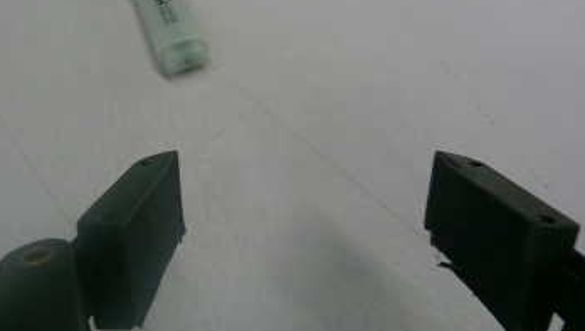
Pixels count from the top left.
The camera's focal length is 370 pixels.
Measured from the camera, the surface at (288, 323) is 12.7 centimetres away.
In the real scene, the surface at (288, 323) and the surface at (417, 212) are separated by 6.7 centimetres, point to point.
Relative to the camera, the surface at (36, 180) sits at a depth of 14.6 centimetres.
